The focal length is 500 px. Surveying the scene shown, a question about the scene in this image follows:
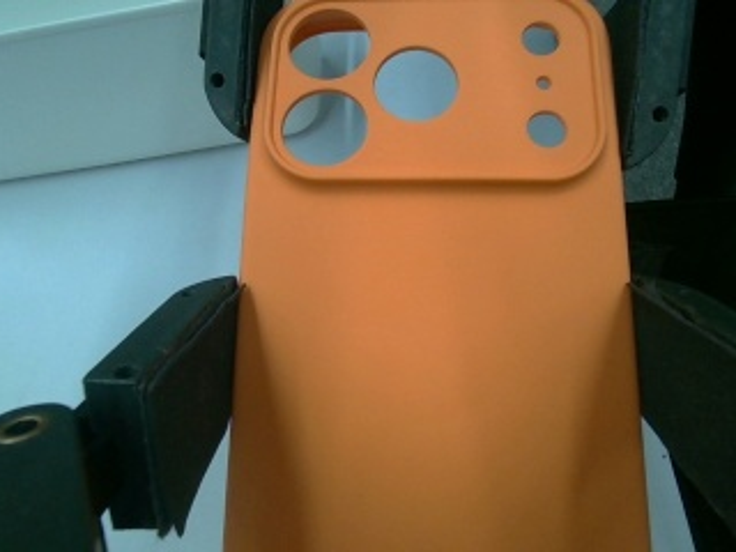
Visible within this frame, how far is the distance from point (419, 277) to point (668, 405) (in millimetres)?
46

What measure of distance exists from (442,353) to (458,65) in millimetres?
62

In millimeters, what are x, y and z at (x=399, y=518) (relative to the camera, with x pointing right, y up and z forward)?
(5, -40, 82)

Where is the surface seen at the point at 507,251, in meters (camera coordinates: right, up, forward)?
(0.024, 0.004, 0.087)

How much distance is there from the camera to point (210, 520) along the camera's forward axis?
7.78 inches

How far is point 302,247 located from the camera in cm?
9.9

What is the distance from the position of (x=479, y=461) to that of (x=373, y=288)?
1.36 inches

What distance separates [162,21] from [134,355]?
0.213 m

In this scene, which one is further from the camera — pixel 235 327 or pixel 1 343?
pixel 1 343

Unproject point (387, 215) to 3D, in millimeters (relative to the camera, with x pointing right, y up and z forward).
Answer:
(4, 12, 98)

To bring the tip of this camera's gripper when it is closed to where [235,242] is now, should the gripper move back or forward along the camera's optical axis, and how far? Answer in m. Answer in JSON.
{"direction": "forward", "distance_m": 0.153}

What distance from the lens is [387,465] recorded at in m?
0.084

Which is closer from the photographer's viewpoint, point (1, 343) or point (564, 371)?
point (564, 371)

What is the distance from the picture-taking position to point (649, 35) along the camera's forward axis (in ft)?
0.318

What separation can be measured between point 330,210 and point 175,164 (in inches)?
9.46

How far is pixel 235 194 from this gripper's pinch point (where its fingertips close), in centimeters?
19.8

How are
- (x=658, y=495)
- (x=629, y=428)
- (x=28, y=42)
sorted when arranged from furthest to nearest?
(x=28, y=42) → (x=658, y=495) → (x=629, y=428)

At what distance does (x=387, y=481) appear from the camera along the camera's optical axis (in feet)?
0.273

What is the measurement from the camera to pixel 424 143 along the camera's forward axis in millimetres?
99

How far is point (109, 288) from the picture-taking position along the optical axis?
26.7 centimetres

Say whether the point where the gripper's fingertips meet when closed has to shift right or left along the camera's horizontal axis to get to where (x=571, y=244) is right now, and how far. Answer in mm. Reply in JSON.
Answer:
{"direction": "right", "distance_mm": 24}

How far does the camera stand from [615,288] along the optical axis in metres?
0.085

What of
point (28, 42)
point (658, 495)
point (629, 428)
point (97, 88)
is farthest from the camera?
point (97, 88)

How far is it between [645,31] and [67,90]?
271 mm

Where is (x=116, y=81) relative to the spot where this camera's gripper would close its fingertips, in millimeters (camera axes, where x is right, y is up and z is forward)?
(-140, 106, 142)

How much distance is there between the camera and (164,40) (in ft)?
0.772

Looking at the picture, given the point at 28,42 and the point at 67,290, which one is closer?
the point at 28,42
